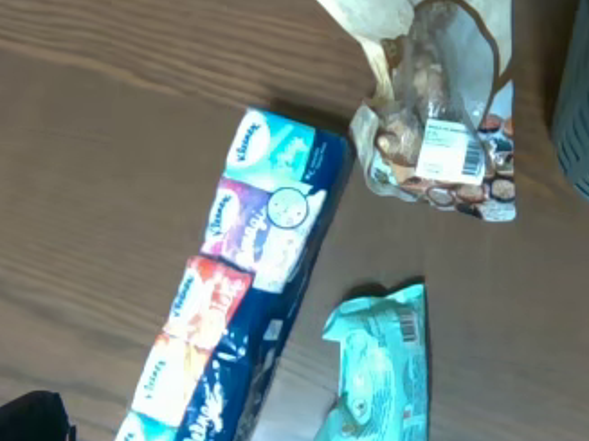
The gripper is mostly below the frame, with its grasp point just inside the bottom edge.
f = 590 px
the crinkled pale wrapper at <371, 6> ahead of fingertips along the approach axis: 35.9 cm
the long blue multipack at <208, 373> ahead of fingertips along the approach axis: 21.6 cm
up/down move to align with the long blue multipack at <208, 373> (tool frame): 17.6 cm down
